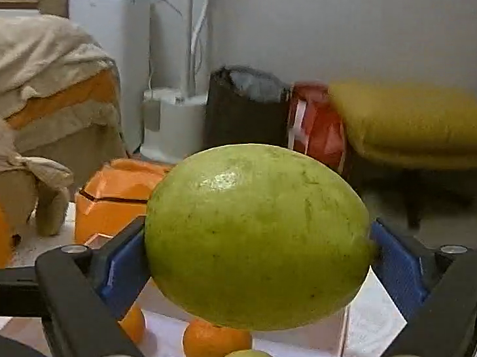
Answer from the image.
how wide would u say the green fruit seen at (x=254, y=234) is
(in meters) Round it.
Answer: I'd estimate 0.06m.
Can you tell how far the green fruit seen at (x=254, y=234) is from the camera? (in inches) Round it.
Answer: It's roughly 4in from the lens.
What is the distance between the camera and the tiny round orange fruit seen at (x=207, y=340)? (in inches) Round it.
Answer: Its depth is about 12in.
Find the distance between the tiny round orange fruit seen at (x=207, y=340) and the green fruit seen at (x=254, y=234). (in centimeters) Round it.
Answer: Approximately 23cm.
